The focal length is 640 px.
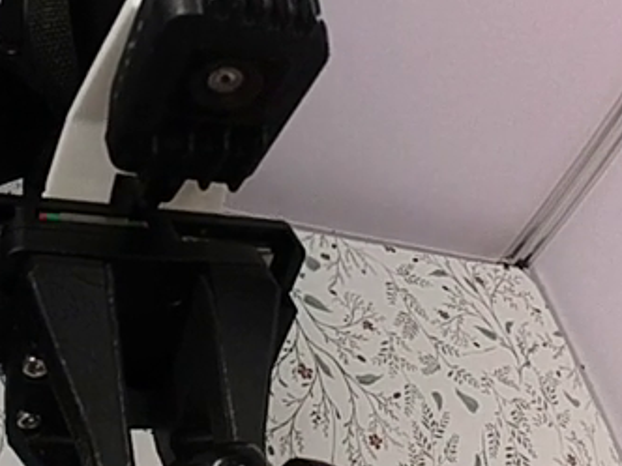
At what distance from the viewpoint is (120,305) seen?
0.158 metres

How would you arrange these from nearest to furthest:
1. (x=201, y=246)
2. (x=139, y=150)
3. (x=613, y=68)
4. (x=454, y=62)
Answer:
1. (x=139, y=150)
2. (x=201, y=246)
3. (x=454, y=62)
4. (x=613, y=68)

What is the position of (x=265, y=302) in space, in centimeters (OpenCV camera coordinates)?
(-1.2, 1.8, 16.1)

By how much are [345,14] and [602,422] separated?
551 millimetres

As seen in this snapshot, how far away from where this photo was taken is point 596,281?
78.4cm

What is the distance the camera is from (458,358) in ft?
2.204

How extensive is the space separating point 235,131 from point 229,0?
3.2cm

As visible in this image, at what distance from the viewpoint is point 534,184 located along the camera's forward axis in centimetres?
83.7

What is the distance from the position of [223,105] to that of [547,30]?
2.159 ft

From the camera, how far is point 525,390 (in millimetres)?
680

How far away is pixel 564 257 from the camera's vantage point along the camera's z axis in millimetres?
844

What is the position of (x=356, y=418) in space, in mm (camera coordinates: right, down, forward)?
(43, 165, 556)

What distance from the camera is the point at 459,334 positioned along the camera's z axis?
70.5cm

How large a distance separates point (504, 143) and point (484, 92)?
3.46 inches

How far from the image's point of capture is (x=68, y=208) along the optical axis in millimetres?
159

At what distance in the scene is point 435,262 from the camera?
784 millimetres

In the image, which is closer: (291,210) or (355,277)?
(355,277)

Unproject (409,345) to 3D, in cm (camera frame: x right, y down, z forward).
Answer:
(10.4, 11.7, 65.8)

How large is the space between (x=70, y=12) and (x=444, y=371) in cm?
55.5

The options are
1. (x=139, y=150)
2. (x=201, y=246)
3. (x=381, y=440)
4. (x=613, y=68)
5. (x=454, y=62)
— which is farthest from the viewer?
(x=613, y=68)

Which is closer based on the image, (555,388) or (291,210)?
(555,388)

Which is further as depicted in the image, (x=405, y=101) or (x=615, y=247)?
(x=615, y=247)

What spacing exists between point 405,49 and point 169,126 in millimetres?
577
